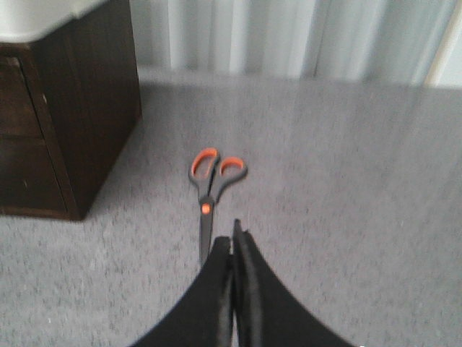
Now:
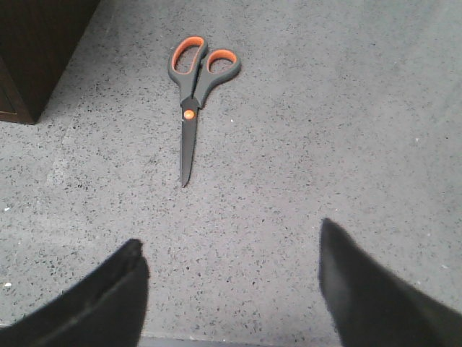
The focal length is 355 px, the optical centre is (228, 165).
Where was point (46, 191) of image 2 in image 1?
[89, 275]
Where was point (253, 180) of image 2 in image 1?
hidden
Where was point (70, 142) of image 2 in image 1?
[109, 234]
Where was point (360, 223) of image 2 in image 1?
[358, 296]
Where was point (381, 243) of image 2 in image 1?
[378, 313]
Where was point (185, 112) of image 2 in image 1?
[203, 207]
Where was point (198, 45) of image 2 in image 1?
[212, 155]
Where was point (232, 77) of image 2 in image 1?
[240, 178]
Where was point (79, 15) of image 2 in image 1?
[120, 138]
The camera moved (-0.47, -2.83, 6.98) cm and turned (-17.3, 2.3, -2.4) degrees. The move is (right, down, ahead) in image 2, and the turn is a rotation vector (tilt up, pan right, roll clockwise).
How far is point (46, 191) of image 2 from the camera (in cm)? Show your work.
Match in image 1: (89, 275)
Lens distortion: small
Corrected for the turn = (89, 275) rotated by (17.3, -2.3, 2.4) degrees = (76, 159)
Shift in y = 159 - 191 = -32 px
Pixels from centre = 159 - 165 = -6 px
Depth = (focal length * move down - pixels from centre * move ahead) / shift = (355 * (-2.83) - (-6) * 6.98) / (-32) = (-1004.65 - (-41.88)) / (-32) = -962.77 / (-32) = 30.1 cm
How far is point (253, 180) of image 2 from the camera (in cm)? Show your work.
Match in image 1: hidden, so can't triangulate
Estimated depth: about 32.2 cm
